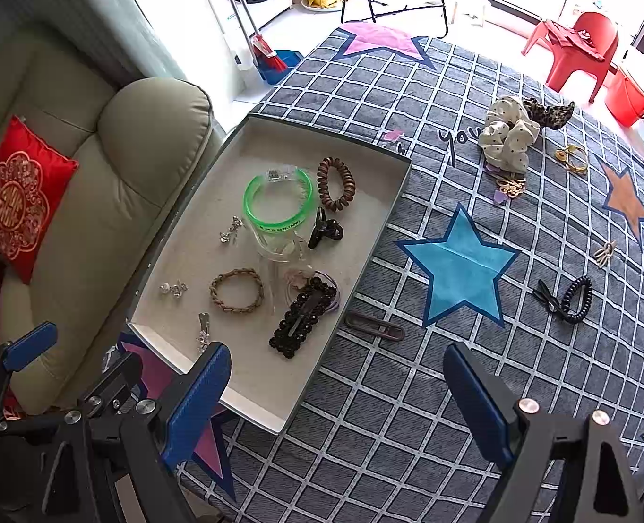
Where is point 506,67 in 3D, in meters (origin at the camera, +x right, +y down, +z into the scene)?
(0.314, -0.343, 0.345)

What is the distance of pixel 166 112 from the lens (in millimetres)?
483

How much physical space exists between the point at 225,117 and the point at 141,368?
127.2cm

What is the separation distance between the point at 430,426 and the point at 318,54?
0.541 meters

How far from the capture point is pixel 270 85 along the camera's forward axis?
1.166 metres

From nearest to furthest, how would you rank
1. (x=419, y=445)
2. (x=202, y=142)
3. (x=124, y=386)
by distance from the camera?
1. (x=124, y=386)
2. (x=419, y=445)
3. (x=202, y=142)

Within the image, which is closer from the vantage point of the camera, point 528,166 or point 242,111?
point 528,166

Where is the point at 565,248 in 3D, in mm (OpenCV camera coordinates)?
(286, -18, 254)

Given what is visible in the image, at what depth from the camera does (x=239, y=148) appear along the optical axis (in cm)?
34.0

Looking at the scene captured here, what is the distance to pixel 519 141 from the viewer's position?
257 millimetres

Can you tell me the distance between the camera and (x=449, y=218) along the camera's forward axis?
0.285 meters

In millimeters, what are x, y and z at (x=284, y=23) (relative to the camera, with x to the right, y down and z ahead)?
(-255, -1477, 1346)

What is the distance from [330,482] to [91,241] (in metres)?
0.623

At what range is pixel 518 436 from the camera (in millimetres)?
58

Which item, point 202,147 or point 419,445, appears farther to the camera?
point 202,147

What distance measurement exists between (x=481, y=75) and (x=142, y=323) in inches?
23.59

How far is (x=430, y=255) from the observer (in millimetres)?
279

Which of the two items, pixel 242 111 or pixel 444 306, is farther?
pixel 242 111

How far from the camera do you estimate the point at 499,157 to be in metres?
0.280

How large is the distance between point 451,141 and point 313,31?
152.6 cm

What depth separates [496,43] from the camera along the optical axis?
1.086 meters

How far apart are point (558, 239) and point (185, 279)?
1.442 ft

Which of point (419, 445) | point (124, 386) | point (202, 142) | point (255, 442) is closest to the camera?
point (124, 386)
